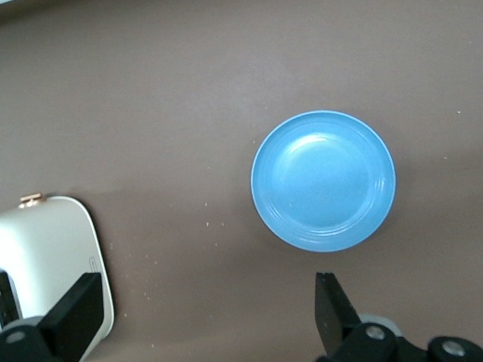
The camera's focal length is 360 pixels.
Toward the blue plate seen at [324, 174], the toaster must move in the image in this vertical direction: up.
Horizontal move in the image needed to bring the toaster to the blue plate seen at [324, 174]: right.
